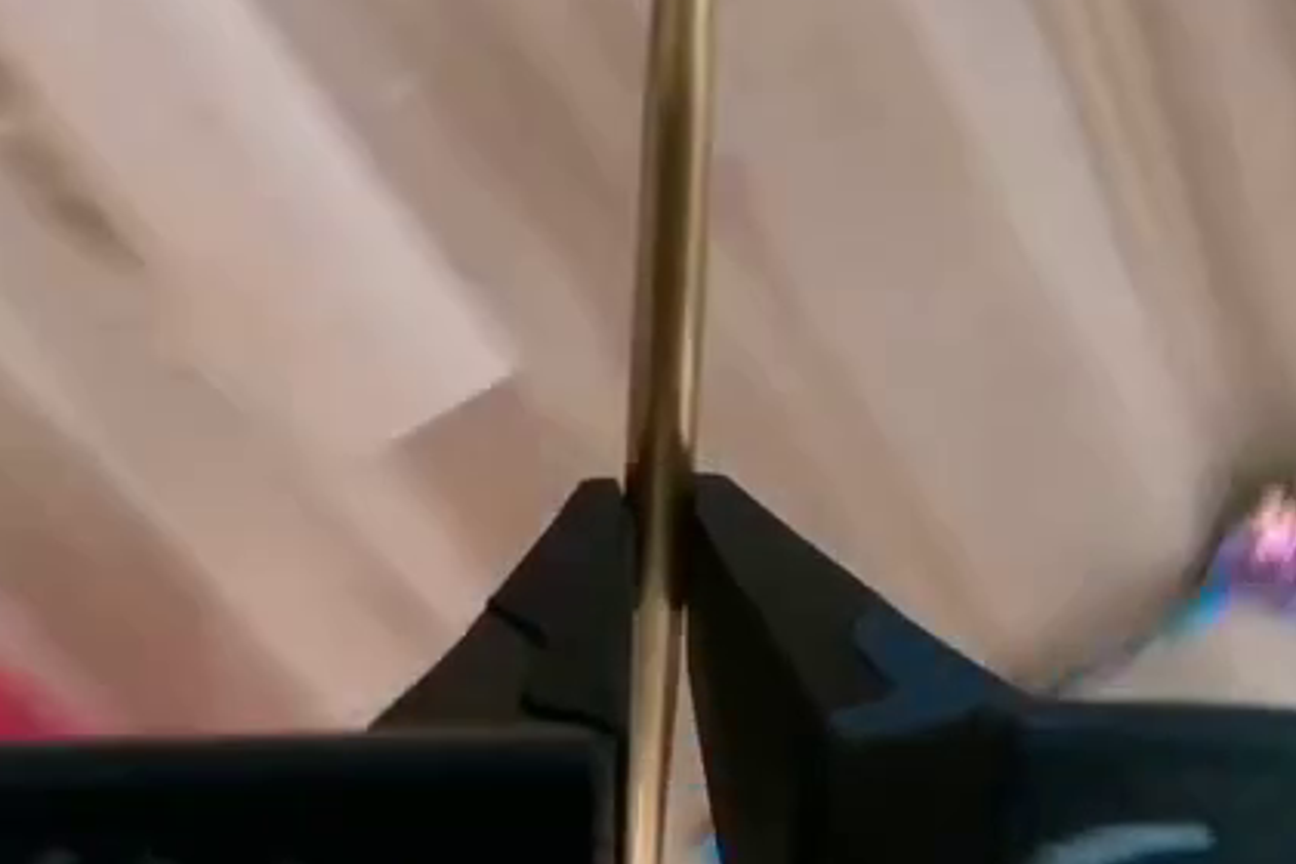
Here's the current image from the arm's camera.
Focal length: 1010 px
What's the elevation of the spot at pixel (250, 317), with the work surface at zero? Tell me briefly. Its height is 0.0 centimeters.
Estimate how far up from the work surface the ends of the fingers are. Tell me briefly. I'd estimate 7.7 centimeters.
